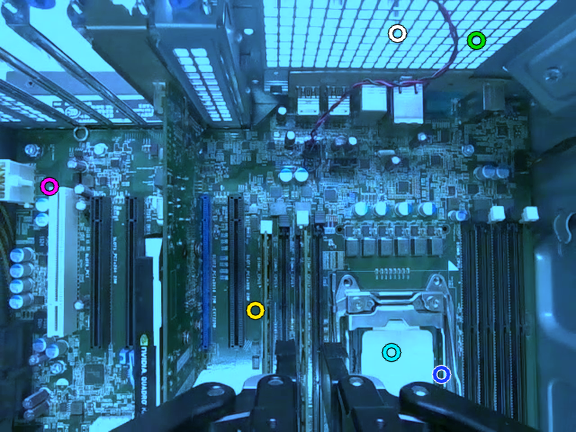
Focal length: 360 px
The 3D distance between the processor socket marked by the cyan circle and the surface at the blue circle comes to 36 millimetres.
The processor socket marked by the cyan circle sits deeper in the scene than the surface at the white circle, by 57 millimetres.
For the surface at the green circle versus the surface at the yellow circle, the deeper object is the surface at the yellow circle.
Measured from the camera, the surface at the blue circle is 215 millimetres away.
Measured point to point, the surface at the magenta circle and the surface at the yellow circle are 146 millimetres apart.
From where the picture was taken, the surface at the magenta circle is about 216 millimetres away.
